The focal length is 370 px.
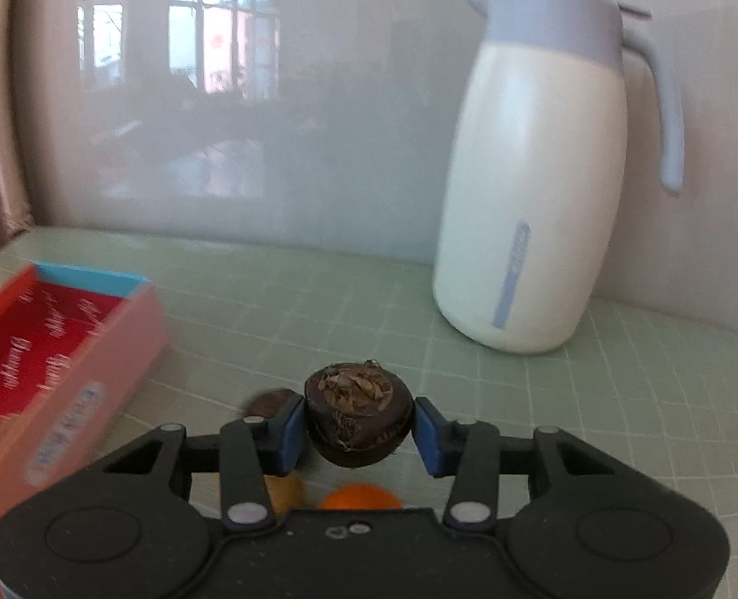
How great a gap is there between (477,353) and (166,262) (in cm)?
32.4

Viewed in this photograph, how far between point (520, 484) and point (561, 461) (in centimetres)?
12.7

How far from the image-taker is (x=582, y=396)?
230 millimetres

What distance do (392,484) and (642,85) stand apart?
1.263 feet

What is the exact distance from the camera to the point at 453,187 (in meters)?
0.255

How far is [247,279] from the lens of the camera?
342 mm

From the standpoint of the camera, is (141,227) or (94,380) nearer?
(94,380)

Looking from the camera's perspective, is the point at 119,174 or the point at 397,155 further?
the point at 119,174

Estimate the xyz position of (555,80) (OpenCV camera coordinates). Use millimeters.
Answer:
(109, -128, 175)

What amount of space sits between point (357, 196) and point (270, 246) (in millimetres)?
107

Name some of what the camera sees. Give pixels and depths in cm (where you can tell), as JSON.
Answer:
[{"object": "dark brown round fruit", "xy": [360, 418], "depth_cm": 11.1}, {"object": "orange fruit", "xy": [362, 497], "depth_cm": 13.7}, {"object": "brownish fruit", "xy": [268, 403]}]

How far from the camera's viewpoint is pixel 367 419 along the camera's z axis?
0.364 feet

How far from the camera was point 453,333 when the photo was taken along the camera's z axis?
0.287m

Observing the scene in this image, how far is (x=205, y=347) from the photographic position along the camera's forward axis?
0.261 m

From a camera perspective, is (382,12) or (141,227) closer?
(382,12)

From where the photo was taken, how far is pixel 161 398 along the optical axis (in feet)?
0.712

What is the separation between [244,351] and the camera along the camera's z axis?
0.854ft

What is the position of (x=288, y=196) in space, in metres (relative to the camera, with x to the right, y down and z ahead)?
(-0.087, -0.113, 0.397)
